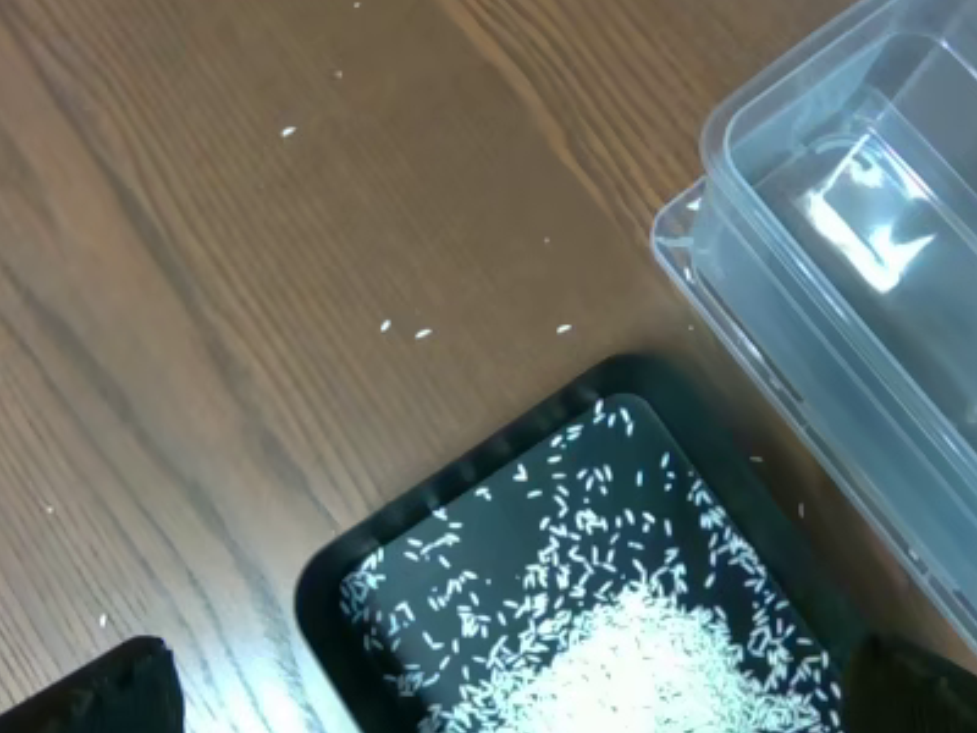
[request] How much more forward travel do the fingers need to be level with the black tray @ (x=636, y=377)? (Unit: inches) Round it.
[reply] 11
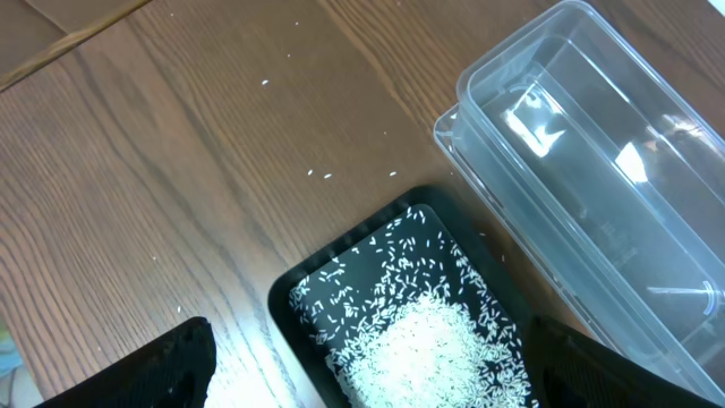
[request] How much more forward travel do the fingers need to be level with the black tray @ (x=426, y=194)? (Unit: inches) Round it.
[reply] 11
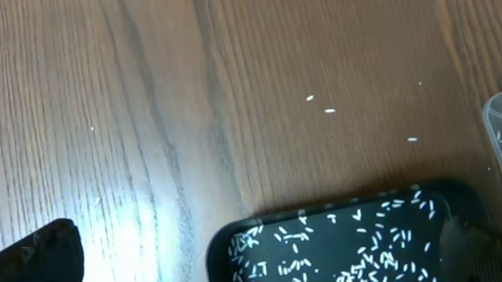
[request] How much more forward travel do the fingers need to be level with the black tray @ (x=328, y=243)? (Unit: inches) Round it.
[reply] 6
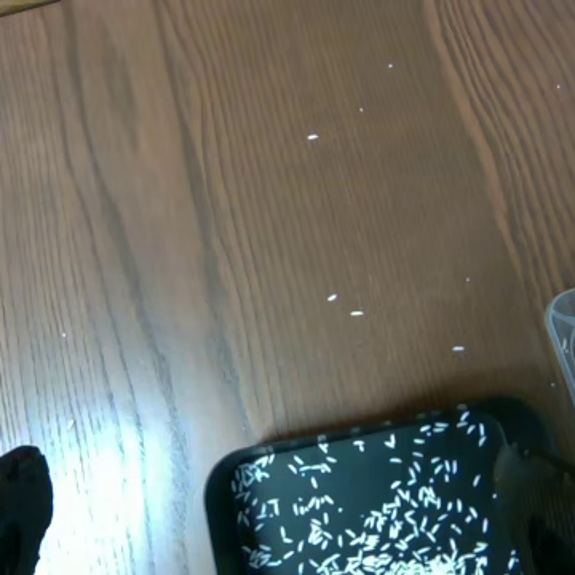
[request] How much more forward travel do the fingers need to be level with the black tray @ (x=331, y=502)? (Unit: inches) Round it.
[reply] 6
